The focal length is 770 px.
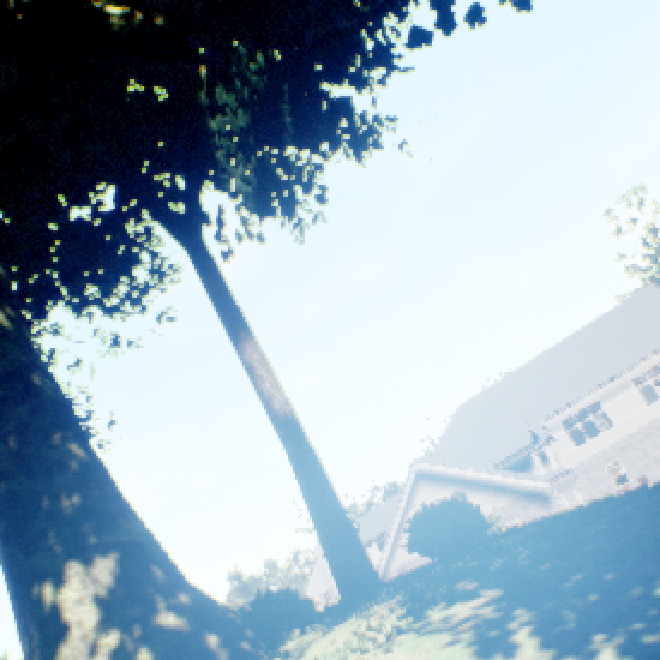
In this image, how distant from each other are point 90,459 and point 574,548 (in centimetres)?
769

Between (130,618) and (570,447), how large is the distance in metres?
38.5

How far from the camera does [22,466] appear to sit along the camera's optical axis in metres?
12.2

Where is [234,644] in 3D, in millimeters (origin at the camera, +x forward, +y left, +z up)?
(11712, 1465, -4931)

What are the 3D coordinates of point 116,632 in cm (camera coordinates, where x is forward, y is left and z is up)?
(1137, 312, -452)

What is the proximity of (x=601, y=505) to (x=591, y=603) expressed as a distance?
4.17 meters

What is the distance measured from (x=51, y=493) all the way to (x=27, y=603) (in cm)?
166

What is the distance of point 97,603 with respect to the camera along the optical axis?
1151cm

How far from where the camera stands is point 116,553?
12.0m

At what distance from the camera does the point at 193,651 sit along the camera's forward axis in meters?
11.5

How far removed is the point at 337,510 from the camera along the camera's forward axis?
15.8m

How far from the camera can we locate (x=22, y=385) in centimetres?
1276

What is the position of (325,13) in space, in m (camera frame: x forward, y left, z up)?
(16.14, -0.03, 6.11)

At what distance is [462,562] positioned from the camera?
40.7ft

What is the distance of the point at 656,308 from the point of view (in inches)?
1848

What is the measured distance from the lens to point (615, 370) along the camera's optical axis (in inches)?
1769

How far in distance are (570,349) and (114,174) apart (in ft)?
124
